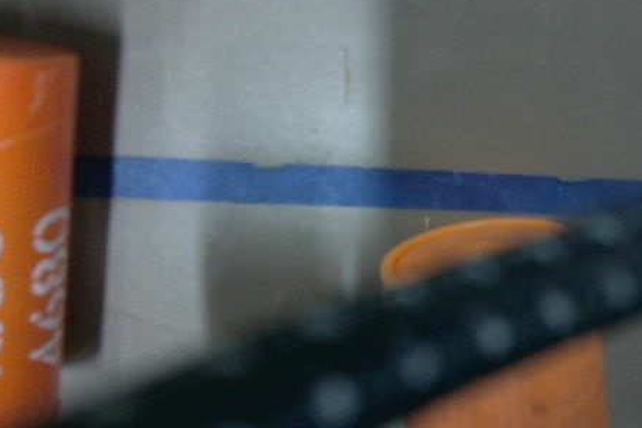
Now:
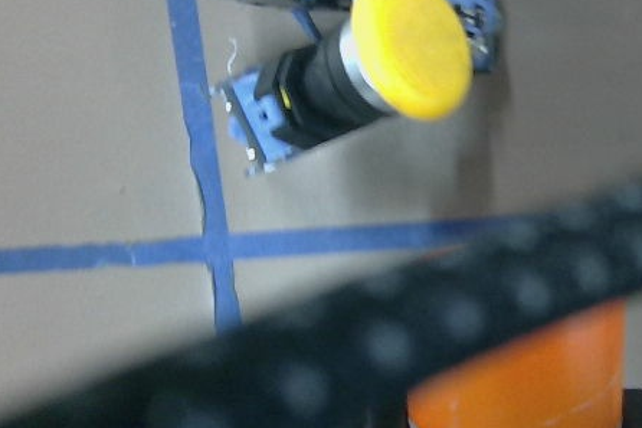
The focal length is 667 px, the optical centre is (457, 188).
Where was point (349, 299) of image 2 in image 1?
moved
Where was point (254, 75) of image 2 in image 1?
out of view
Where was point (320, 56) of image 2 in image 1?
out of view
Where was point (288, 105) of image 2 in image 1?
out of view
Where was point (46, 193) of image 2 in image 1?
out of view
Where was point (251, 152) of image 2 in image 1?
out of view
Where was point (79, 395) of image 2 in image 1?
on the gripper
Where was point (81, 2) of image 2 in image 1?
out of view
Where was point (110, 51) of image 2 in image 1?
out of view
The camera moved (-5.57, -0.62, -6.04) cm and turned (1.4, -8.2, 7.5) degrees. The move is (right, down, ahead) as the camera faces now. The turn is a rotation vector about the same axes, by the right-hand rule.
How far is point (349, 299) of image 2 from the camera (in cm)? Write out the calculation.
Match in image 1: it moved, so can't triangulate
Depth by eye ~ 12.6 cm
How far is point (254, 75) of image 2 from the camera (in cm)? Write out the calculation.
Match in image 1: out of view, so can't triangulate
Depth by eye ~ 19.2 cm
